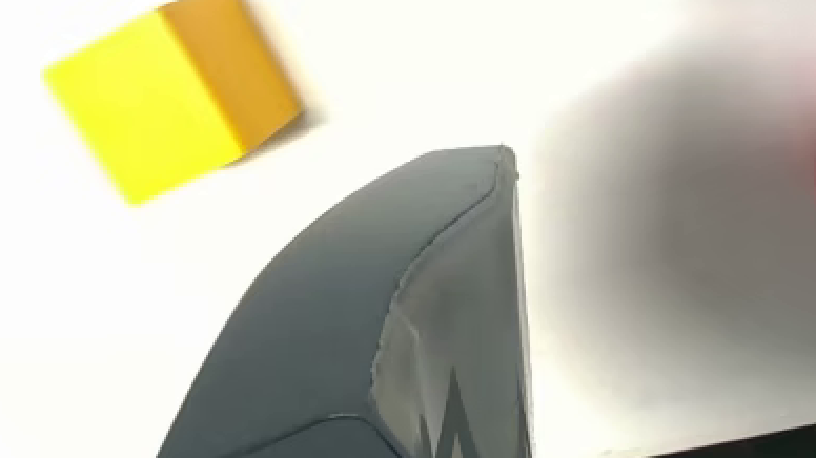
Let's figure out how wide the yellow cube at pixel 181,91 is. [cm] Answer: 5.4 centimeters.
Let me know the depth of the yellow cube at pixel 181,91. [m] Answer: 0.200 meters.
